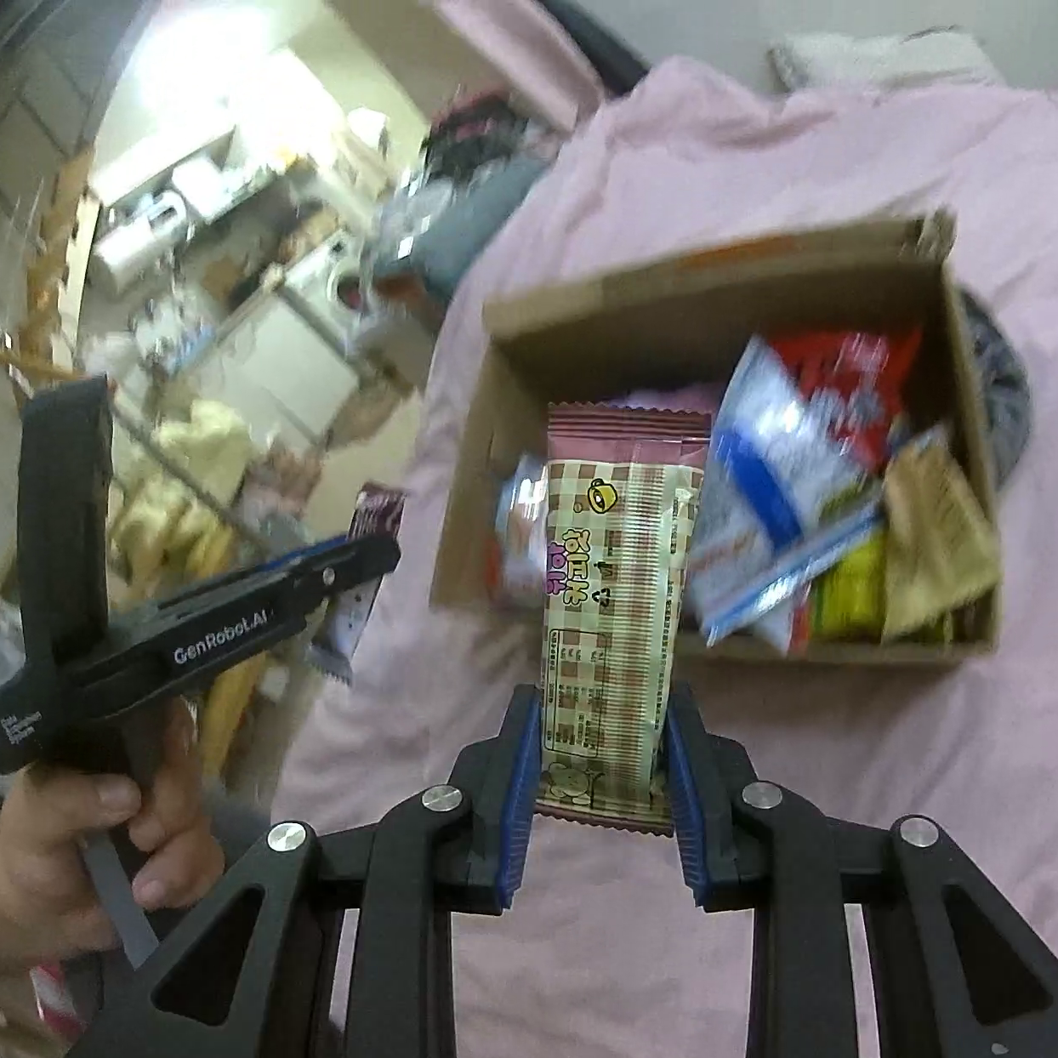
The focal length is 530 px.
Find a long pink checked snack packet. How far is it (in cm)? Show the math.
Location: (624, 474)
Edge pixels: (544, 612), (677, 622)
Apparent size = √((677 − 544)² + (622 − 612)²) = 133 px
Real size ≈ 2.7 cm
Distance = focal length × real size / apparent size = 530 × 2.7 / 133 = 10.8 cm
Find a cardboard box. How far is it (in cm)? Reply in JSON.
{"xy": [676, 320], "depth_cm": 27.3}
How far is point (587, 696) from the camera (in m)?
0.11
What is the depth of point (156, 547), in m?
1.43
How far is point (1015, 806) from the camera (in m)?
0.16
